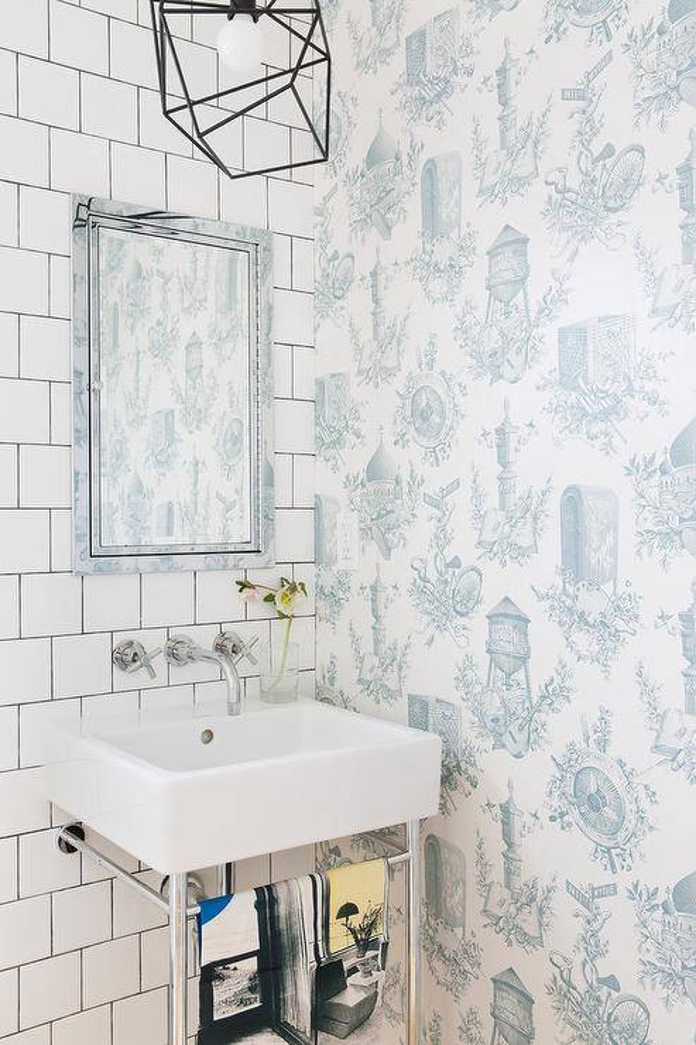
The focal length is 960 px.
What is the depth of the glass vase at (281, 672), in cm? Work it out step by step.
Endpoints: (280, 640), (278, 704)
True size ≈ 15.0 cm
Apparent size = √((280 - 278)² + (704 - 640)²) = 64 px
Distance from the camera = focal length · true size / apparent size = 960 · 15.0 / 64 = 225.0 cm
